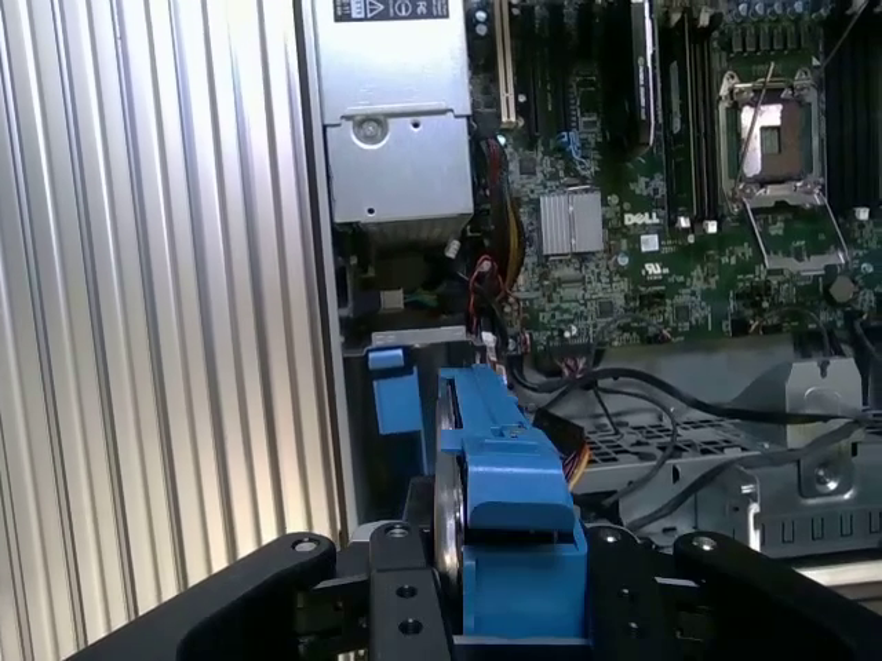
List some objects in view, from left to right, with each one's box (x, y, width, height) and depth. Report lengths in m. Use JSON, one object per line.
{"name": "blue plastic latch", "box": [368, 348, 58, 123], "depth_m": 0.255}
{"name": "blue plastic latch", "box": [440, 365, 136, 168], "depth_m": 0.106}
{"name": "blue plastic latch", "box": [463, 523, 125, 116], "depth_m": 0.101}
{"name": "green motherboard", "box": [498, 0, 384, 348], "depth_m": 0.396}
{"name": "black cable", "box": [509, 355, 67, 44], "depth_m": 0.398}
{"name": "black cable", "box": [565, 368, 302, 58], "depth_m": 0.400}
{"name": "black cable", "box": [587, 313, 77, 53], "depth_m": 0.399}
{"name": "black cable", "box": [597, 388, 81, 122], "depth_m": 0.334}
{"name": "black cable", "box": [626, 421, 235, 112], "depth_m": 0.320}
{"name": "CPU socket", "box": [718, 69, 130, 205], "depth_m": 0.395}

